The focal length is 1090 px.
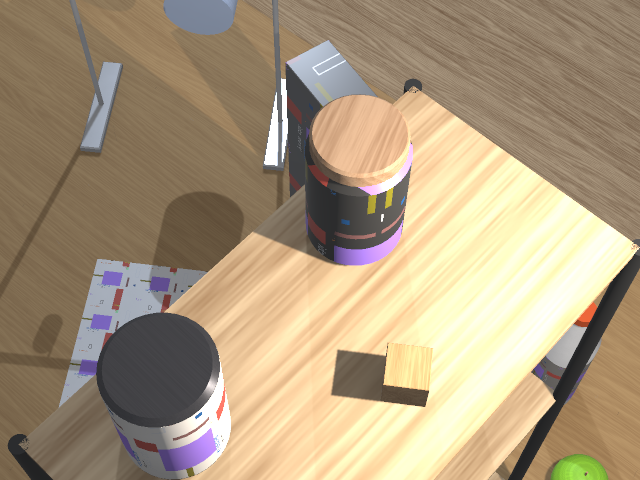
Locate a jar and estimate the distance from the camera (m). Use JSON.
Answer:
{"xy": [357, 178], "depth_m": 0.703}

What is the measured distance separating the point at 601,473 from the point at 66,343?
70.1 centimetres

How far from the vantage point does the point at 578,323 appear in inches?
48.17

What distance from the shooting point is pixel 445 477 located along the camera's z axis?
40.82 inches

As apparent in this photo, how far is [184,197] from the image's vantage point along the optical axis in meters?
1.552

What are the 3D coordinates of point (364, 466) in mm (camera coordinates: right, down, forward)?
(30, 152, 731)

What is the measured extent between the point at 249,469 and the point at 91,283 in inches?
31.63

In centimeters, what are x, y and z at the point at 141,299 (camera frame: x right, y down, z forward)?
(-24.2, 8.1, 147.1)

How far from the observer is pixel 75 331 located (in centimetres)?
144.8

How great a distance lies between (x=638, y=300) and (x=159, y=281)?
2.140ft

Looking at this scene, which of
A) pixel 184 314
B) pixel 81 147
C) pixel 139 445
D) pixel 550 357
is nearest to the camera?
pixel 139 445

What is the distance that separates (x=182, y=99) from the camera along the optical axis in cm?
163.7

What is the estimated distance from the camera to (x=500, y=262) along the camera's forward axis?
80.9cm

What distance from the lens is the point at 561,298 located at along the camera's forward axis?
0.795 m

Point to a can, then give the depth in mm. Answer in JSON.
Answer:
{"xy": [165, 394], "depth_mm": 639}

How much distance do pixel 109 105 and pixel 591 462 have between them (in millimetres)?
851

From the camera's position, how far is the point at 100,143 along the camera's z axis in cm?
158.3

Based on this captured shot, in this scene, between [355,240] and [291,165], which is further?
[291,165]

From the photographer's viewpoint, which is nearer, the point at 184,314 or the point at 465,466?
the point at 184,314
